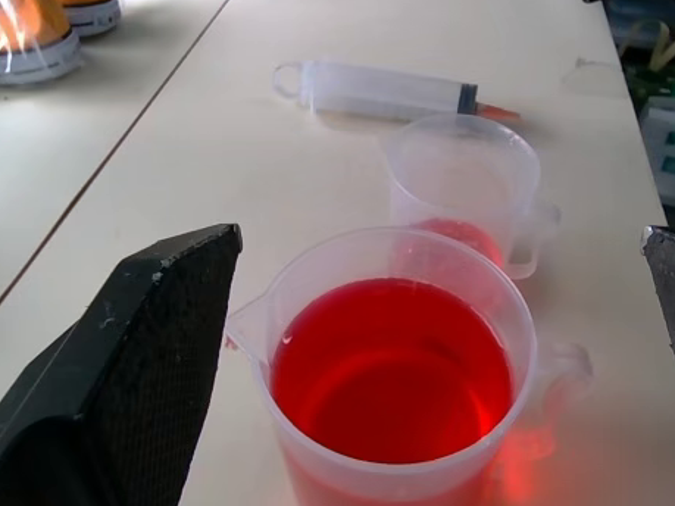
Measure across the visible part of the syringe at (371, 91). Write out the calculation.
Physical span ~ 16.5 cm
Opposite edges: (274, 82), (478, 102)
Span in the image = sqrt((478 - 274)**2 + (102 - 82)**2) = 205 px
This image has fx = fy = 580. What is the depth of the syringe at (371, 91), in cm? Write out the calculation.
Depth = focal length * physical span / span in the image = 580 * 16.5 / 205 = 46.7 cm
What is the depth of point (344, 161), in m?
0.401
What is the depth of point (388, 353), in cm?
24.8
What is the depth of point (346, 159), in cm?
40.2
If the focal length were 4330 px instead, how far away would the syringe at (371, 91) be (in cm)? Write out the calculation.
Depth = focal length * physical span / span in the image = 4330 * 16.5 / 205 = 348.5 cm
